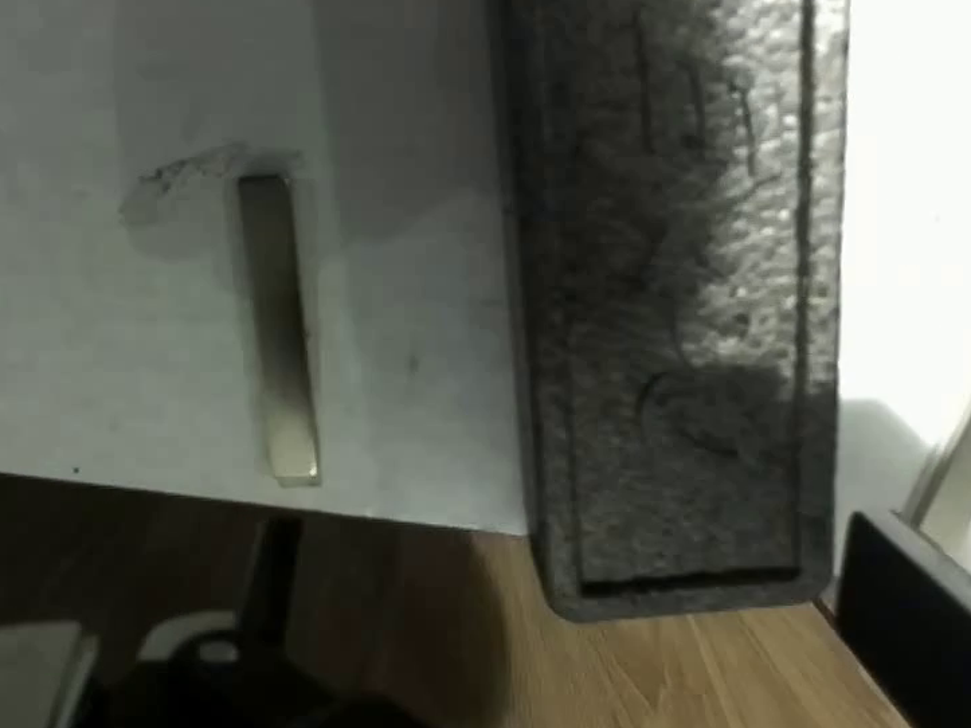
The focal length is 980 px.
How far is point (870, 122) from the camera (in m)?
0.171
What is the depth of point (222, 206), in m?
0.188
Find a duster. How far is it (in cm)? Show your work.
Pixel: (685, 300)
Endpoints: (517, 292), (840, 292)
Span in the image = 840 - 517 = 323 px
True span: about 5.1 cm
Depth = focal length * true span / span in the image = 980 * 5.1 / 323 = 15.5 cm
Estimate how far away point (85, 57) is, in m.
0.182
